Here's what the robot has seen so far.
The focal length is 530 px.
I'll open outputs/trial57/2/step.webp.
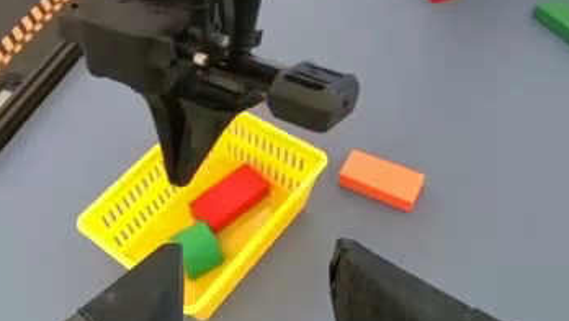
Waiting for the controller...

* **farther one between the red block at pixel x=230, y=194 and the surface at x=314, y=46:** the surface at x=314, y=46
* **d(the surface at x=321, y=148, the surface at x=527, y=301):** 19.7 centimetres
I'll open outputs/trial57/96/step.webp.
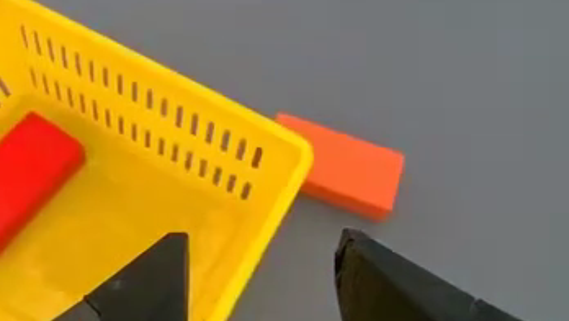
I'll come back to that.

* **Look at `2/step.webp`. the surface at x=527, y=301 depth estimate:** 39.1 centimetres
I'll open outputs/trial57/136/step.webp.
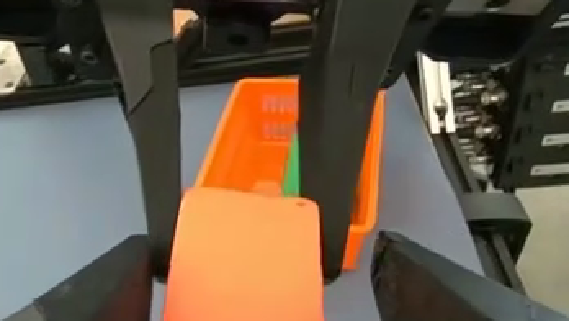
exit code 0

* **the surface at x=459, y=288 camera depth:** 8.1 centimetres
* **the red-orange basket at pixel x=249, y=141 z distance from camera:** 43.3 centimetres
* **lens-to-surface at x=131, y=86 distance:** 11.9 centimetres
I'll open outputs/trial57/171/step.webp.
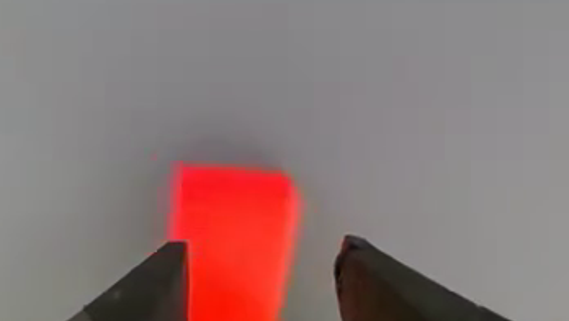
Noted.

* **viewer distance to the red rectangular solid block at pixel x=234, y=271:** 13.9 centimetres
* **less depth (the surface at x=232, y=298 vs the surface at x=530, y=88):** the surface at x=232, y=298
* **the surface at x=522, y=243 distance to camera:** 18.2 centimetres
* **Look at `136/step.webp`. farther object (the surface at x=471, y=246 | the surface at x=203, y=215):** the surface at x=471, y=246
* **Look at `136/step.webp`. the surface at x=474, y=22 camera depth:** 16.5 centimetres
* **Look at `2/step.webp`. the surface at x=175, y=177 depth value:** 33.6 centimetres
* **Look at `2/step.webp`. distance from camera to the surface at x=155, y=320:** 7.1 centimetres
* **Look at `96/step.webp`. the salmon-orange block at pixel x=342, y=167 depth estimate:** 24.2 centimetres
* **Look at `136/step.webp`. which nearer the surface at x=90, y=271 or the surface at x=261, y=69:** the surface at x=90, y=271
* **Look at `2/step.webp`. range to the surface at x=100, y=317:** 6.8 centimetres
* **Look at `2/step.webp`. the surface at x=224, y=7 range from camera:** 25.9 centimetres
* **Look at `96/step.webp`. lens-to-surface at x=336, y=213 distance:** 24.7 centimetres
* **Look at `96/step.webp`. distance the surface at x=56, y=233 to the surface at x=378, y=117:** 16.5 centimetres
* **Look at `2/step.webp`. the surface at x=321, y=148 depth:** 48.1 centimetres
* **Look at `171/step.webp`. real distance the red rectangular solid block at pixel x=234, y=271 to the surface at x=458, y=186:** 7.6 centimetres
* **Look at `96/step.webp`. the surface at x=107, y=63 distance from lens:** 20.0 centimetres
